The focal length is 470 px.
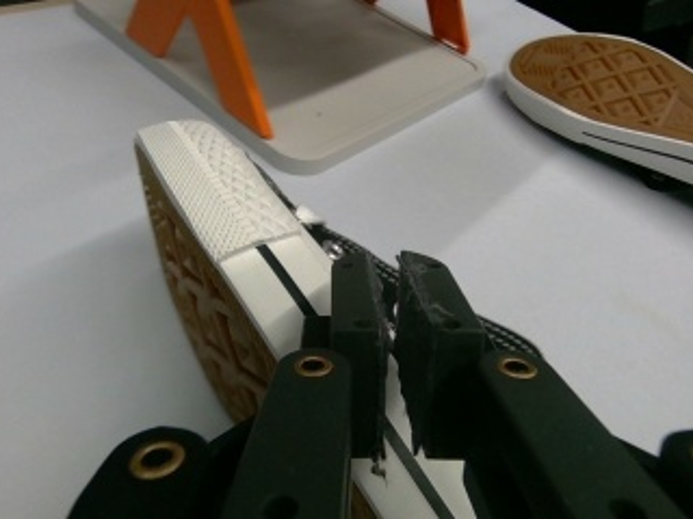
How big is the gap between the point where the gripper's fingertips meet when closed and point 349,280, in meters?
0.019

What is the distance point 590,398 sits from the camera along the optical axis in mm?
219

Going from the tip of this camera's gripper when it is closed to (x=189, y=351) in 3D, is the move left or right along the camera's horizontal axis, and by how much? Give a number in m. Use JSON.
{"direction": "left", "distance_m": 0.075}

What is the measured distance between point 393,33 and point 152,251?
31.5cm

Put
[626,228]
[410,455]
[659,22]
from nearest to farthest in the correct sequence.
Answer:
[410,455] → [626,228] → [659,22]

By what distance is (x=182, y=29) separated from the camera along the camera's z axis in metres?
0.352

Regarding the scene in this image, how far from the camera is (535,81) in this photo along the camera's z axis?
37.0 cm

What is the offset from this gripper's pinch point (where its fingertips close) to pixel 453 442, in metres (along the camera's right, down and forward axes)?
(0.009, 0.024, -0.033)

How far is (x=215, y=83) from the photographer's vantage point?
0.928 ft

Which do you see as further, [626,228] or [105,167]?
[626,228]

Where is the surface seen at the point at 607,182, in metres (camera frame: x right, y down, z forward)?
(0.193, -0.057, 0.347)

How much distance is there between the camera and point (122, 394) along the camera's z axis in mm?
179

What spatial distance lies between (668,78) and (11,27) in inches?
18.49

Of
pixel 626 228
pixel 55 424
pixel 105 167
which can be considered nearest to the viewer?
pixel 55 424

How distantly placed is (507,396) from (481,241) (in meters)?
0.222

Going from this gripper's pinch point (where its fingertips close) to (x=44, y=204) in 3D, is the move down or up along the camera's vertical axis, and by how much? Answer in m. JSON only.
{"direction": "up", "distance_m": 0.035}

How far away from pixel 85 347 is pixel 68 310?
2.1 cm

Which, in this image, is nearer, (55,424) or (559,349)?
(55,424)

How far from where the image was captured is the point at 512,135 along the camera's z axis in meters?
0.367

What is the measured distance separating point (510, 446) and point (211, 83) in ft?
1.009

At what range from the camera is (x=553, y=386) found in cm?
6.8

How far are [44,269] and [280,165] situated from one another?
0.443 feet

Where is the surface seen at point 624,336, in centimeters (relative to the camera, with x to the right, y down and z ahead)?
(14.8, 4.1, 24.9)

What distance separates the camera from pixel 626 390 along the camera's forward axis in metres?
0.226

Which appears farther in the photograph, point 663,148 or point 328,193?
point 663,148

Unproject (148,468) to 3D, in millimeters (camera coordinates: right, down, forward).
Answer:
(-24, 25, 55)

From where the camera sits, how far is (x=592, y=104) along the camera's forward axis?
34.1 cm
